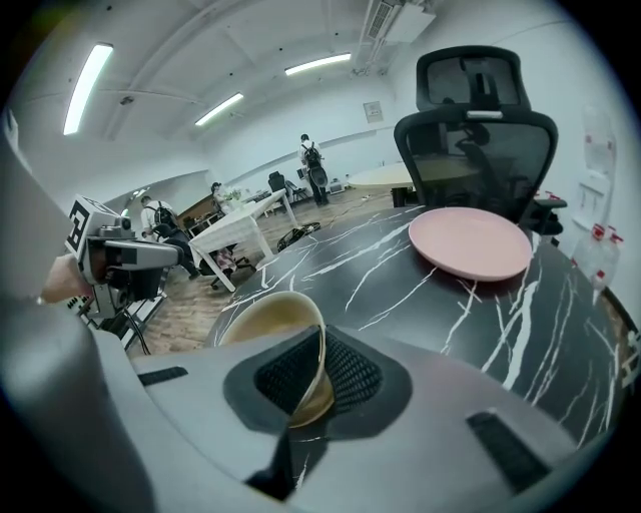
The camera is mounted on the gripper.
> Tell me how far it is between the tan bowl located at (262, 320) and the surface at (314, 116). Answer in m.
4.64 meters
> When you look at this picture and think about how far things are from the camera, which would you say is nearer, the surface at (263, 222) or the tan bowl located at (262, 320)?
The tan bowl located at (262, 320)
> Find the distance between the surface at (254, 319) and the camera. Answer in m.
0.15 meters
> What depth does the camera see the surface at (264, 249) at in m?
1.33 meters
